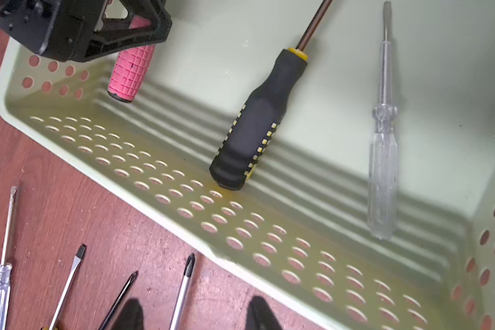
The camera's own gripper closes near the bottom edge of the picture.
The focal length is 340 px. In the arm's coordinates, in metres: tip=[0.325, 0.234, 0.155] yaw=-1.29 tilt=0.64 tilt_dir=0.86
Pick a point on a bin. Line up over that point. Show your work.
Bin: at (253, 242)
Spot straight below the gripper: (269, 239)
Error right in the picture: about -0.007 m
Error up in the picture: about -0.001 m
Picture right, in the arm's axes = (cos(yaw), sin(yaw)) = (cos(-1.29), sin(-1.29)) = (0.277, -0.961)
Picture up, in the arm's axes = (-sin(yaw), cos(yaw)) = (0.961, 0.277)
Move = error right * picture right + error up * picture up = -0.007 * (0.277, -0.961) + (-0.001) * (0.961, 0.277) = (-0.003, 0.006) m
Target = tip + move = (0.325, 0.234) + (-0.003, 0.006) = (0.322, 0.240) m
Length of the move = sqrt((-0.003)^2 + 0.006^2) = 0.007 m
Lined up to begin with (within 0.02 m)? 0.007 < 0.02, so yes
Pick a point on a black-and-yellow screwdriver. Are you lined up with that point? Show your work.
Black-and-yellow screwdriver: at (253, 125)
Spot straight below the gripper: (269, 239)
Error right in the picture: about -0.014 m
Error up in the picture: about 0.058 m
Picture right, in the arm's axes = (cos(yaw), sin(yaw)) = (cos(-1.29), sin(-1.29)) = (0.277, -0.961)
Picture up, in the arm's axes = (-sin(yaw), cos(yaw)) = (0.961, 0.277)
Move = error right * picture right + error up * picture up = -0.014 * (0.277, -0.961) + 0.058 * (0.961, 0.277) = (0.052, 0.030) m
Target = tip + move = (0.325, 0.234) + (0.052, 0.030) = (0.377, 0.264) m
Length of the move = sqrt(0.052^2 + 0.030^2) = 0.060 m
Lined up (within 0.02 m)? 0.060 >= 0.02, so no
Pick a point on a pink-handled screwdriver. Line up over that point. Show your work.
Pink-handled screwdriver: at (132, 71)
Spot straight below the gripper: (269, 239)
Error right in the picture: about -0.101 m
Error up in the picture: about 0.096 m
Picture right, in the arm's axes = (cos(yaw), sin(yaw)) = (cos(-1.29), sin(-1.29)) = (0.277, -0.961)
Picture up, in the arm's axes = (-sin(yaw), cos(yaw)) = (0.961, 0.277)
Move = error right * picture right + error up * picture up = -0.101 * (0.277, -0.961) + 0.096 * (0.961, 0.277) = (0.064, 0.124) m
Target = tip + move = (0.325, 0.234) + (0.064, 0.124) = (0.389, 0.358) m
Length of the move = sqrt(0.064^2 + 0.124^2) = 0.140 m
Lined up to begin with (within 0.02 m)? 0.140 >= 0.02, so no
